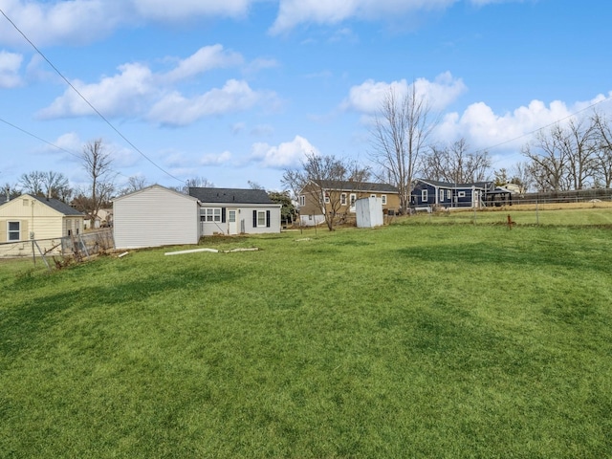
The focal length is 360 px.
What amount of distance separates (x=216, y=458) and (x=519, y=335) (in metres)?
4.71

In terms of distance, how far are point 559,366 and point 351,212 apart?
34.8 m

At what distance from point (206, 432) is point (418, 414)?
2273 millimetres

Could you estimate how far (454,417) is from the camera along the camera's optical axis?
3820 mm

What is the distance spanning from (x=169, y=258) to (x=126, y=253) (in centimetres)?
437

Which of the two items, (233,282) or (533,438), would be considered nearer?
(533,438)

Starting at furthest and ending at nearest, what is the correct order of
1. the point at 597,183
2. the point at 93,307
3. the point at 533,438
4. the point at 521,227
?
the point at 597,183 > the point at 521,227 > the point at 93,307 > the point at 533,438

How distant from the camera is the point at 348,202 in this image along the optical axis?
130ft

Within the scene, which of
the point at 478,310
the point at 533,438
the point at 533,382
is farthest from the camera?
the point at 478,310

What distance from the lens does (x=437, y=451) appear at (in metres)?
3.38

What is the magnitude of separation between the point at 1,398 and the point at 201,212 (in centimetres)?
2406

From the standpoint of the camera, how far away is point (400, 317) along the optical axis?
626 cm

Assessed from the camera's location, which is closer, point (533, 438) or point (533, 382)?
point (533, 438)

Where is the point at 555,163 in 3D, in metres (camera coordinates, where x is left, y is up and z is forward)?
(-33.97, 9.06, 48.72)

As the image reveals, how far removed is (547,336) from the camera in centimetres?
546

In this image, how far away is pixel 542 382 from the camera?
14.3ft

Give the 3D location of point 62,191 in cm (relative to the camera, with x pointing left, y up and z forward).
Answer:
(4015, 623, 5894)

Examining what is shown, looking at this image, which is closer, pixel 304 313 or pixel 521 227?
pixel 304 313

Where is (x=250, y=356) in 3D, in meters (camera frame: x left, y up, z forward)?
(0.82, -1.85, 5.23)

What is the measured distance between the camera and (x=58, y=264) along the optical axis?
12.6 m

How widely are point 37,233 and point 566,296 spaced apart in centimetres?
2941

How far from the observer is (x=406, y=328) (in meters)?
5.85

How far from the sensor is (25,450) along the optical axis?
3580 millimetres
